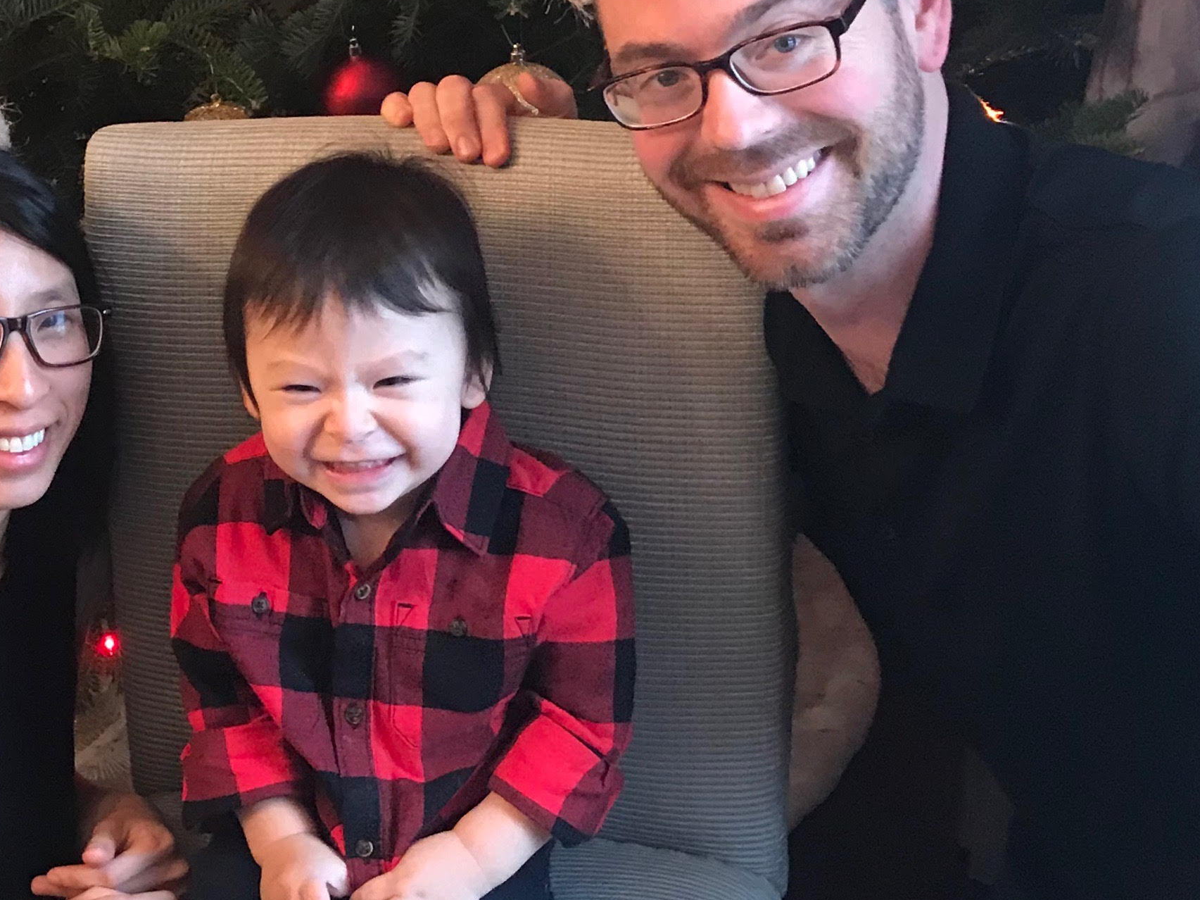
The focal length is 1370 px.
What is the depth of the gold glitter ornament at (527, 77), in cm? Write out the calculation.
Edge pixels: (511, 54), (576, 118)
True size ≈ 8.2 cm
Apparent size = √((576 - 511)² + (118 - 54)²) = 91 px
Distance from the camera = focal length · true size / apparent size = 1370 · 8.2 / 91 = 123.5 cm
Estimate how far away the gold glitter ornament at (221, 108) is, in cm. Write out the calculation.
Edge pixels: (184, 114), (251, 112)
True size ≈ 6.4 cm
Apparent size = √((251 - 184)² + (114 - 112)²) = 67 px
Distance from the camera = focal length · true size / apparent size = 1370 · 6.4 / 67 = 130.9 cm
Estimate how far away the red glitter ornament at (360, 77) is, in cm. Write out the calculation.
Edge pixels: (359, 45), (326, 112)
True size ≈ 7.3 cm
Apparent size = √((359 - 326)² + (112 - 45)²) = 75 px
Distance from the camera = focal length · true size / apparent size = 1370 · 7.3 / 75 = 133.3 cm
